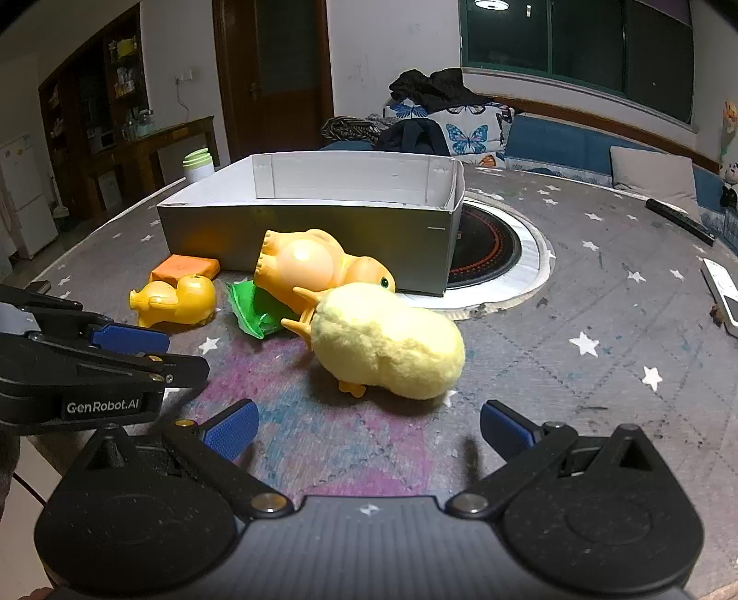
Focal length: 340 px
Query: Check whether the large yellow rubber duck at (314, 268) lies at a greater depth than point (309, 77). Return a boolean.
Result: false
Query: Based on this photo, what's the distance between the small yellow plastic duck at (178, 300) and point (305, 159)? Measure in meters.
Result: 0.271 m
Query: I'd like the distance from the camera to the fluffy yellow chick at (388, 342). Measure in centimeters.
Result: 16.1 cm
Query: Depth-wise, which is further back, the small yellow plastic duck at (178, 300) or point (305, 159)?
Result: point (305, 159)
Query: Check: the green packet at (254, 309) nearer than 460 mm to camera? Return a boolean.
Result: true
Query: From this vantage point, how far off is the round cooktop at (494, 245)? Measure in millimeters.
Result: 339 mm
